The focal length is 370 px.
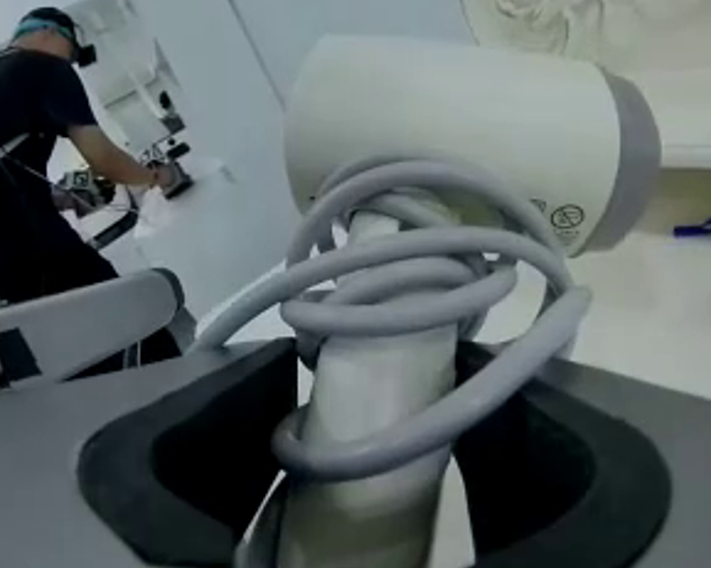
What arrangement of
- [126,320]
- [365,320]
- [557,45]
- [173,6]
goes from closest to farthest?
1. [365,320]
2. [126,320]
3. [557,45]
4. [173,6]

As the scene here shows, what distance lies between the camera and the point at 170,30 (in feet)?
2.674

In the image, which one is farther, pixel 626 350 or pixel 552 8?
pixel 552 8

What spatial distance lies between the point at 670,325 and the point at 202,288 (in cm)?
115.3

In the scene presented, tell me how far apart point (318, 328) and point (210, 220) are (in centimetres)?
108.2

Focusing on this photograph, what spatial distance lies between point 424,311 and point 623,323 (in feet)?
0.605

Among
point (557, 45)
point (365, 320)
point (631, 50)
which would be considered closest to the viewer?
point (365, 320)

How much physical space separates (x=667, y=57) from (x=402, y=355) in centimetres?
29.3

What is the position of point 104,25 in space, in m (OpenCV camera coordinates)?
(-2.334, -2.116, 2.422)

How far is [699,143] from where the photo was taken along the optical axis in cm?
14.1

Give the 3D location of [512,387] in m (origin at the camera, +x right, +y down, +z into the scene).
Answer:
(0.035, 0.024, 0.083)

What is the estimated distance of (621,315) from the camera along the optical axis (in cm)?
21.0

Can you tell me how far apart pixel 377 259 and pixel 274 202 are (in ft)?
3.631

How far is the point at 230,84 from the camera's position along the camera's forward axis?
94.7cm

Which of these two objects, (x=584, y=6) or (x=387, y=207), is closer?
(x=387, y=207)

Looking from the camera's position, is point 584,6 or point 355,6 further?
point 355,6

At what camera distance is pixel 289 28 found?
2.206ft

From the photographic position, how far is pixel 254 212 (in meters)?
1.130

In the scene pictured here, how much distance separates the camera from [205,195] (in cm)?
107.4

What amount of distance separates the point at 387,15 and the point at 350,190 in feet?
1.519

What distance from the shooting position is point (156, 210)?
47.90 inches

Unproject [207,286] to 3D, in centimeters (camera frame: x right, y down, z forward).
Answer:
(-45.4, 2.2, 114.3)

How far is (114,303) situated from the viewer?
0.457ft
